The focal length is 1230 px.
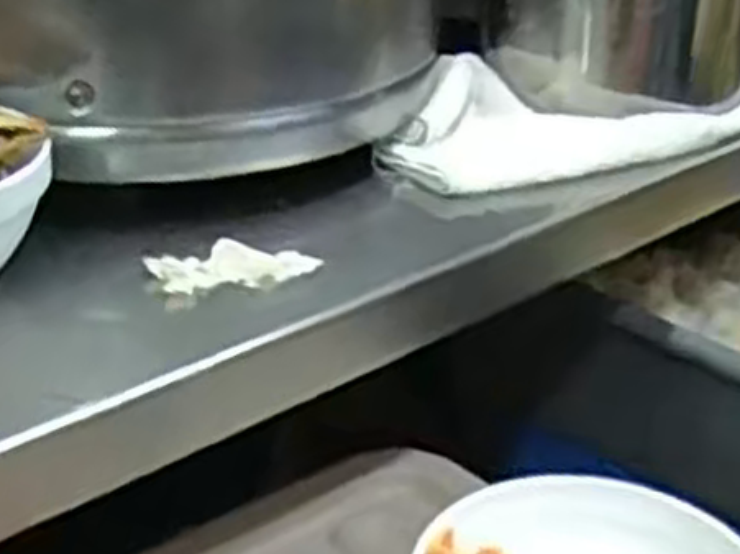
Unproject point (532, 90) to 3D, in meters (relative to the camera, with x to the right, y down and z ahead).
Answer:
(0.108, -0.124, 0.819)

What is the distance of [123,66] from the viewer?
25.21 inches

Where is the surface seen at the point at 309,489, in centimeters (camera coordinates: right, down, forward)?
(-3.8, 12.9, 76.4)

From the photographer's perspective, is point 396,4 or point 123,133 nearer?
point 123,133

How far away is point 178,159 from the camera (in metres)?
0.639

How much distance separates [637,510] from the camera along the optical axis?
2.126ft

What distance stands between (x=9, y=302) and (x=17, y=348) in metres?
0.025

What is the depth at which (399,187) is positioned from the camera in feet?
2.324

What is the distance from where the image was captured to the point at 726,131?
76.9 centimetres

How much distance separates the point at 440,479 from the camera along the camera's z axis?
772mm

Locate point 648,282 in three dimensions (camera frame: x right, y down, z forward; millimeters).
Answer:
(219, 3, 989)

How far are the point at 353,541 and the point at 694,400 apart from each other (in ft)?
0.781

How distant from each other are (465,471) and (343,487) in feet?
0.249

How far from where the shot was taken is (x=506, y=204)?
0.702 meters

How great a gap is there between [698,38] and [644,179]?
14.8 cm

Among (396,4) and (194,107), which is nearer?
(194,107)

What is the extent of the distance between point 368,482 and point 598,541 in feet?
0.557

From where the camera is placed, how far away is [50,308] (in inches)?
24.27

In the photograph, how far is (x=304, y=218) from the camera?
2.217 ft

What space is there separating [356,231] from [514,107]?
162 millimetres
